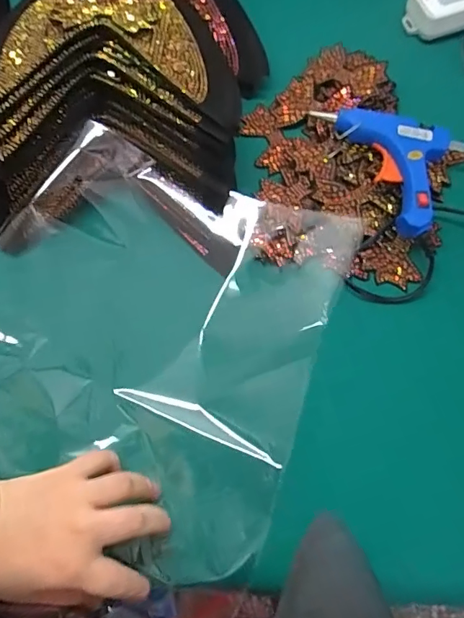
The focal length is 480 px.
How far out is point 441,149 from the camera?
0.43 metres

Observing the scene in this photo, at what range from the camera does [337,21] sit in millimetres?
628

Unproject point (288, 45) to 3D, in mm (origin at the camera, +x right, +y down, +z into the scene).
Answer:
(78, -363, 662)

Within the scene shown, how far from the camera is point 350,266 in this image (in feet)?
1.39

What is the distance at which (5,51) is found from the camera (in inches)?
15.57

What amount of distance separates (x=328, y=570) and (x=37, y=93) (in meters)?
0.41

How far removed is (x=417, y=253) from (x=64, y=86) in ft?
1.08

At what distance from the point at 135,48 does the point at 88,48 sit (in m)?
0.04

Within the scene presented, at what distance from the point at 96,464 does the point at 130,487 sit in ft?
0.11

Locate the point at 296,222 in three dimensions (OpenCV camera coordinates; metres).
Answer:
(0.057, -0.076, 0.426)

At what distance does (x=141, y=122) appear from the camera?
409mm

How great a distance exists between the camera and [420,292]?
0.42m

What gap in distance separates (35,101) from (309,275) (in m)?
0.27

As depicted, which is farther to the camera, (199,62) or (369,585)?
(199,62)

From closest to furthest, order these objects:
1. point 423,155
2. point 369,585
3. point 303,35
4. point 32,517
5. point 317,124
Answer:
point 369,585, point 32,517, point 423,155, point 317,124, point 303,35

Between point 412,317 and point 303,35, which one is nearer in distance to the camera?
point 412,317

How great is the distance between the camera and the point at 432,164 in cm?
45.1

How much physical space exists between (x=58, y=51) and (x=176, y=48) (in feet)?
0.31

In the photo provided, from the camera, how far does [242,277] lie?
1.418 feet

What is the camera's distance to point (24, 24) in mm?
404

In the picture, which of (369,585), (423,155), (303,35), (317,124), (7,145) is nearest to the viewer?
(369,585)

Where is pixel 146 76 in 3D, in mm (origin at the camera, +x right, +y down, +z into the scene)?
(-69, -189, 391)
